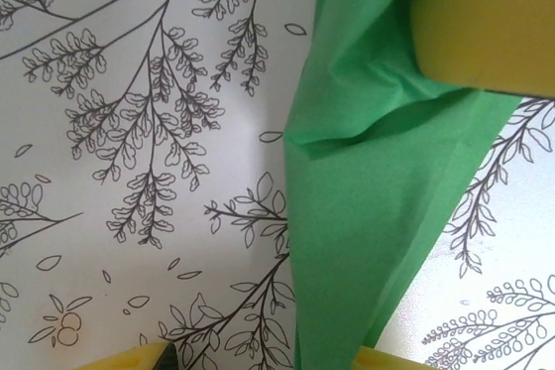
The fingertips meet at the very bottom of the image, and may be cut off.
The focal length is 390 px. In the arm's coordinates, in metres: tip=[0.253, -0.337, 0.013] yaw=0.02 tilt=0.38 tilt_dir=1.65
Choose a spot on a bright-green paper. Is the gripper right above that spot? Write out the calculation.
Bright-green paper: pixel (368, 177)
Where the gripper would land: (248, 358)
Error right in the picture ≈ 0.025 m
Error up in the picture ≈ 0.044 m
Picture right, in the arm's axes = (cos(yaw), sin(yaw)) = (cos(0.02), sin(0.02)) = (1.000, 0.020)
Picture up, in the arm's axes = (-sin(yaw), cos(yaw)) = (-0.020, 1.000)
Move = error right × picture right + error up × picture up = 0.025 × (1.000, 0.020) + 0.044 × (-0.020, 1.000) = (0.024, 0.044) m
New position = tip + move = (0.253, -0.337) + (0.024, 0.044) = (0.277, -0.293) m
Length of the move = √(0.024² + 0.044²) = 0.050 m
Lined up (within 0.02 m)? 0.050 ≥ 0.02, so no
